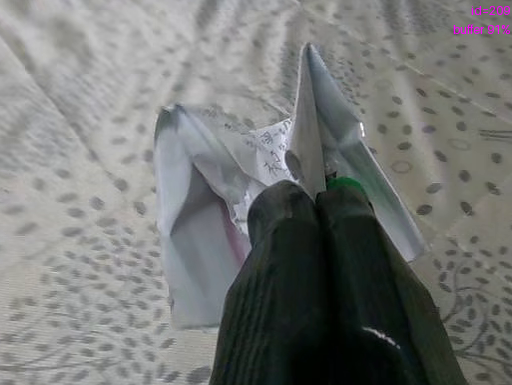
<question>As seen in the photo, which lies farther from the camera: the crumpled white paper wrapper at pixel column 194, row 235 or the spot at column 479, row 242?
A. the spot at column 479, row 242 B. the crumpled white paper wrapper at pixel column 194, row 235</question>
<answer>A. the spot at column 479, row 242</answer>
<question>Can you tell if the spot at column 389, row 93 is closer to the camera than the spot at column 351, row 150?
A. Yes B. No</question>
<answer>B. No</answer>
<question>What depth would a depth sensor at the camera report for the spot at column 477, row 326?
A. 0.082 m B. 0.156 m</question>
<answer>B. 0.156 m</answer>
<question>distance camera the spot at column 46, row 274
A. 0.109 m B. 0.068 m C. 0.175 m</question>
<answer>C. 0.175 m</answer>
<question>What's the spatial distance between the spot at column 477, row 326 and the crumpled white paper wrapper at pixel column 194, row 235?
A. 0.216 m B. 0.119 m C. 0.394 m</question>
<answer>B. 0.119 m</answer>
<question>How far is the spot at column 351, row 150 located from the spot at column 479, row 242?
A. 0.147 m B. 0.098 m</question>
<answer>B. 0.098 m</answer>
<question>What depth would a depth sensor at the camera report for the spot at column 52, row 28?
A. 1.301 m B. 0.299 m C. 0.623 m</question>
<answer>B. 0.299 m</answer>
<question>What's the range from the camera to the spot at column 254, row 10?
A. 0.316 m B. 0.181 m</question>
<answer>A. 0.316 m</answer>
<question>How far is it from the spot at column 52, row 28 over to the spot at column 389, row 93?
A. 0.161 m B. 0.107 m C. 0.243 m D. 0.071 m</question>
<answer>C. 0.243 m</answer>
